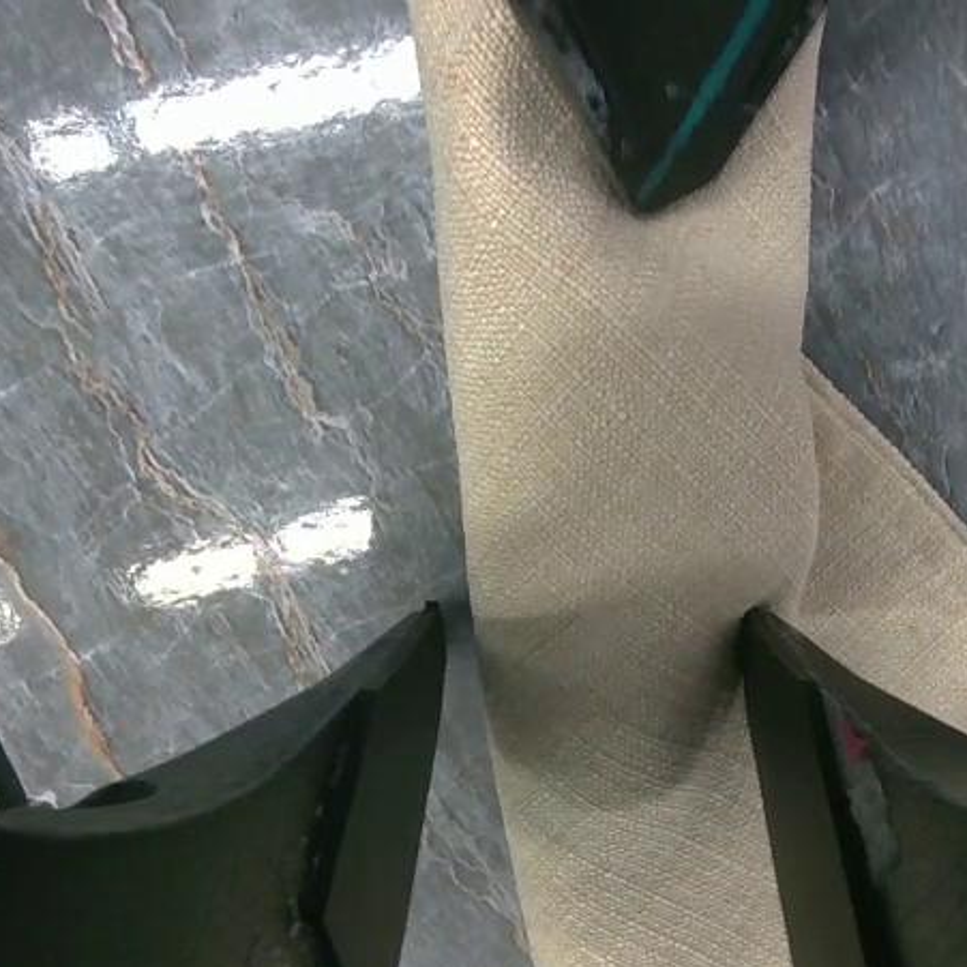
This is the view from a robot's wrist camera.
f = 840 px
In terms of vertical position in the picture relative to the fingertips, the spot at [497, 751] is further down.
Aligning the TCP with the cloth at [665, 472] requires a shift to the right.
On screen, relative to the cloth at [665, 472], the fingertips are lower.
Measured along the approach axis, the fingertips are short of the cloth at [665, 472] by 0.6 cm.
